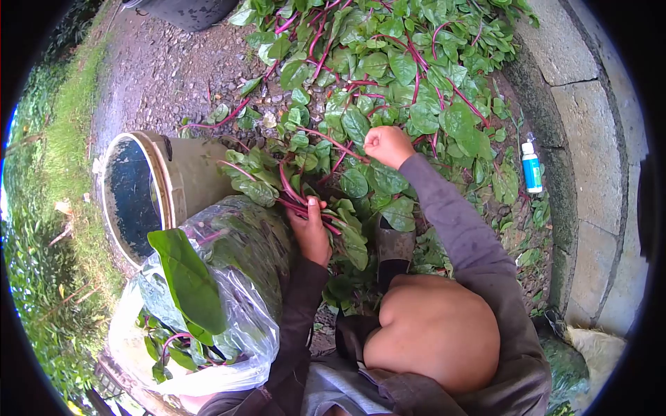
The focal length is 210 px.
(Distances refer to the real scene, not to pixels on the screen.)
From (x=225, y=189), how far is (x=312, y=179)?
0.745 feet

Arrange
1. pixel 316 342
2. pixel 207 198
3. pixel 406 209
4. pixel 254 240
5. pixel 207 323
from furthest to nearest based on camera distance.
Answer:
pixel 316 342 > pixel 406 209 > pixel 207 198 > pixel 254 240 > pixel 207 323

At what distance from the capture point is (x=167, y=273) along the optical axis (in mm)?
137

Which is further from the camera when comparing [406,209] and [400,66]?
[406,209]

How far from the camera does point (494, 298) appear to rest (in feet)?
0.58

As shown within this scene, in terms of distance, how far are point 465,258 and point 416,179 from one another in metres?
0.16

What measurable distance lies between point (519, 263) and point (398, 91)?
2.355ft

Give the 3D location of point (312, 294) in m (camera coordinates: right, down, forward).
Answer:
(-0.032, 0.155, 0.366)

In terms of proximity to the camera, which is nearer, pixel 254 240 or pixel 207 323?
pixel 207 323

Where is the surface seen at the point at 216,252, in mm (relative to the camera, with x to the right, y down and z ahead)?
(-114, 43, 189)

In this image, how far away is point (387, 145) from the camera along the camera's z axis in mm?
365

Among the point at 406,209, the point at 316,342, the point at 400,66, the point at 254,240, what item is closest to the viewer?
the point at 254,240

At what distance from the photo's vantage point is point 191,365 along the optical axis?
0.21 metres

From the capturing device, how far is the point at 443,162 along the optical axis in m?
0.48

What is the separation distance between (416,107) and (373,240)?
0.36 metres

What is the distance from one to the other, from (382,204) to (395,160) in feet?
0.57

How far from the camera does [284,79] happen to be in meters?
0.40

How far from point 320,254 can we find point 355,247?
0.331 ft

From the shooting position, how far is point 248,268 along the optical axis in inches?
8.32

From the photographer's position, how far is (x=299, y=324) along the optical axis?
0.32 m

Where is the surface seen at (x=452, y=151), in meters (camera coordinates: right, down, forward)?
(0.307, -0.145, 0.458)

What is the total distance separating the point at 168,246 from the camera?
0.15 metres

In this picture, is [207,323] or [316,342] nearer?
[207,323]
